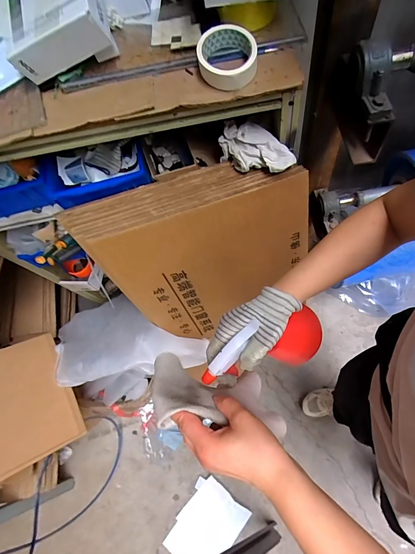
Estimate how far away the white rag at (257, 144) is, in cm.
61.6
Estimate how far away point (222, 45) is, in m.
0.465
